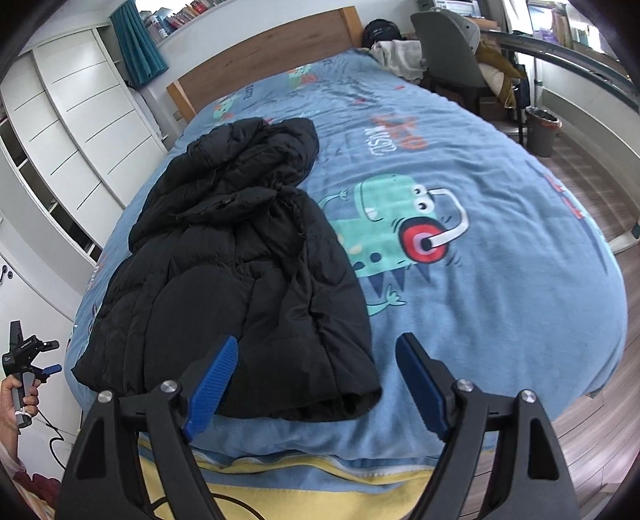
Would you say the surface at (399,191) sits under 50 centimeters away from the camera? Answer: Yes.
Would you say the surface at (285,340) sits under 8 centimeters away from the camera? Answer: No.
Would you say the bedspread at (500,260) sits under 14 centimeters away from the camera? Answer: No.
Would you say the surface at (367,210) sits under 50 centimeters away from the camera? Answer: Yes.
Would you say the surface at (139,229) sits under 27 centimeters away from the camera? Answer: No.
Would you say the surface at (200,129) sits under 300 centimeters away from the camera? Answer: Yes.
